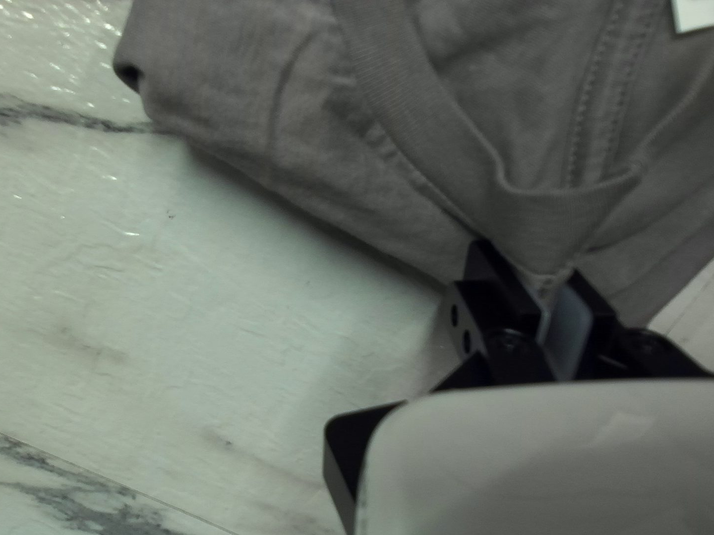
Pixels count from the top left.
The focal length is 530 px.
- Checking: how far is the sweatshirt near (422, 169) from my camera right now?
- Around 15.8 centimetres
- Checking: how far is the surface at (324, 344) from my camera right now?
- Around 20.8 centimetres
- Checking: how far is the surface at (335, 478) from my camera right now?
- Around 9.3 centimetres
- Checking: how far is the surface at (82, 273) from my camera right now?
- Around 18.7 centimetres
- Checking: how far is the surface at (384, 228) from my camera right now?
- Around 16.8 centimetres
